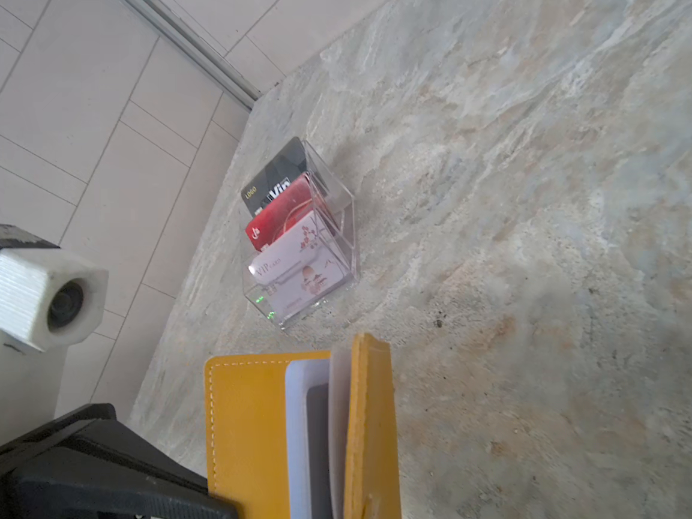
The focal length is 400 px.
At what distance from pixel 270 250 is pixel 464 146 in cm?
18.1

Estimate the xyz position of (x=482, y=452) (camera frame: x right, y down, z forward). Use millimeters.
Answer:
(71, 94, 198)

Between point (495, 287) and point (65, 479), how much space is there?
22.5 cm

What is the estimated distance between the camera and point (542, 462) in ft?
0.58

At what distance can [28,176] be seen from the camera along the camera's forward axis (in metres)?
0.61

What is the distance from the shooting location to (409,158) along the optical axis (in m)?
0.37

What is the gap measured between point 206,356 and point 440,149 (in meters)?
0.35

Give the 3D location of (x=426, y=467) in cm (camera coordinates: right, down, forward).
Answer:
(4.6, 11.2, 21.5)

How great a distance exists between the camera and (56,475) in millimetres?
137

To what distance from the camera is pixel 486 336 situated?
0.756 ft

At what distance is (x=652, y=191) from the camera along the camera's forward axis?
20.6 cm

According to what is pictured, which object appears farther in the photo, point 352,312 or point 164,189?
point 164,189

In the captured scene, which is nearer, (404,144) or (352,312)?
(352,312)

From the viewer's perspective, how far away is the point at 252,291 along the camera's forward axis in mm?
373

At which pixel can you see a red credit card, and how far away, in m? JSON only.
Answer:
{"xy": [283, 213], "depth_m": 0.377}

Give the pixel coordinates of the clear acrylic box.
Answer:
[340,231]

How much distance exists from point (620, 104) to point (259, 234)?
0.950ft

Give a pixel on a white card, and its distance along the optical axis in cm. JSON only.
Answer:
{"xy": [301, 267], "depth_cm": 35.7}

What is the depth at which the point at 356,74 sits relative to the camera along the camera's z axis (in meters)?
0.52

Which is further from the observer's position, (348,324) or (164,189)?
(164,189)
